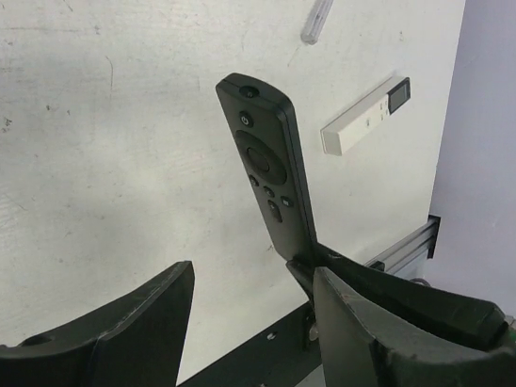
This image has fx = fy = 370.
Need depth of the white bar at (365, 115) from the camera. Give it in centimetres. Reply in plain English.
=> That's 41.4 centimetres.
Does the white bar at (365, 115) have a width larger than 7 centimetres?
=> No.
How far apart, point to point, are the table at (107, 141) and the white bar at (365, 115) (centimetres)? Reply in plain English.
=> That's roughly 28.2 centimetres.
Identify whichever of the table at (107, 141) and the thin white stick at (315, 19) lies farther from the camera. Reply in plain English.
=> I think the thin white stick.
